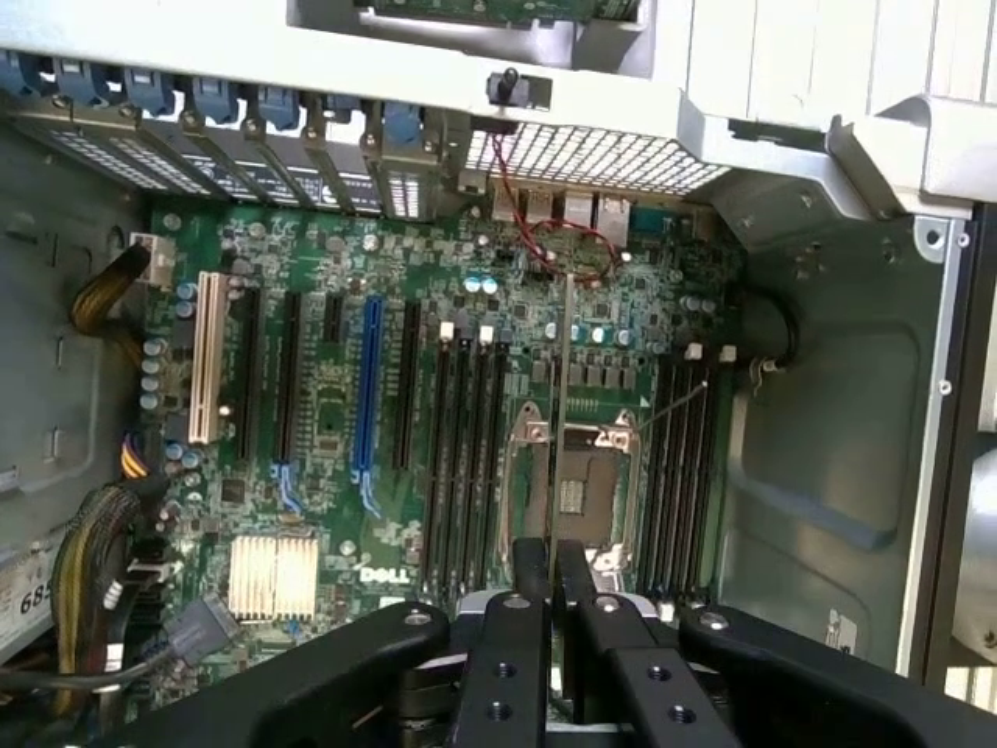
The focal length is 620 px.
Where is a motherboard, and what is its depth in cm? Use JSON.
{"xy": [359, 413], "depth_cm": 33.0}
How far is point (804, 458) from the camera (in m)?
0.295
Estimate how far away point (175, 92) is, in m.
0.203
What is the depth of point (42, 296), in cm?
24.7
